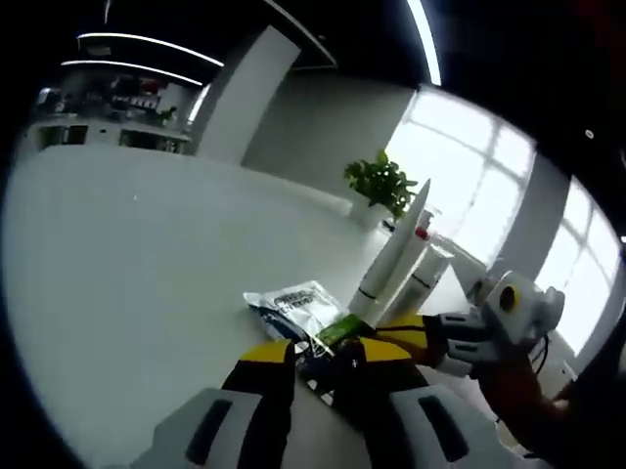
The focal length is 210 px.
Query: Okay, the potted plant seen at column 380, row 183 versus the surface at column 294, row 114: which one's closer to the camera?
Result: The potted plant seen at column 380, row 183 is nearer.
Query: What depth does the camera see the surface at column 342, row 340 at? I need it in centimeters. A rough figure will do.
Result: Approximately 19 cm.
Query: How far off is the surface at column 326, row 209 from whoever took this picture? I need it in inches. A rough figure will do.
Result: 35 in, roughly.
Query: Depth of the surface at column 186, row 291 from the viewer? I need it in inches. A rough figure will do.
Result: It's about 6 in away.
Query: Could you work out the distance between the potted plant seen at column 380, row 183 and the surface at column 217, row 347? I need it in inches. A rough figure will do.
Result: Looks like 35 in.
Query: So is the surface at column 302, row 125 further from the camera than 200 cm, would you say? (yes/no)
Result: Yes
